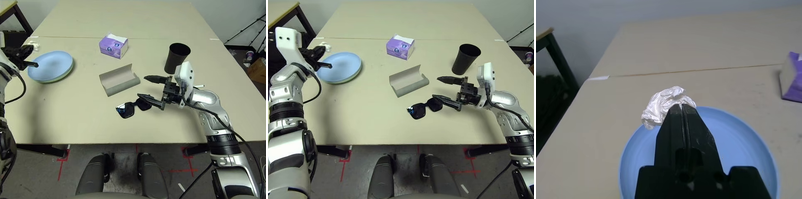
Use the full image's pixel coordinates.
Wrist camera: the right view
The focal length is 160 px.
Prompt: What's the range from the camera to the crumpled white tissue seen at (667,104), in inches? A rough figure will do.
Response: I'd say 5 inches.

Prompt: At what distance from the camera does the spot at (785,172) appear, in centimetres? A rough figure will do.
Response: The depth is 21 centimetres.

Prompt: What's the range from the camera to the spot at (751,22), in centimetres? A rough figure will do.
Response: Depth: 69 centimetres.

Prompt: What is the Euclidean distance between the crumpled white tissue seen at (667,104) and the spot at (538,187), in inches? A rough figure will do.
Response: Approximately 9 inches.

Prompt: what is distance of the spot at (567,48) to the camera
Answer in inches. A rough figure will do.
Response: I'd estimate 54 inches.

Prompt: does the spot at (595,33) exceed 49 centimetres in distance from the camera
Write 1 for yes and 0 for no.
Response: 1

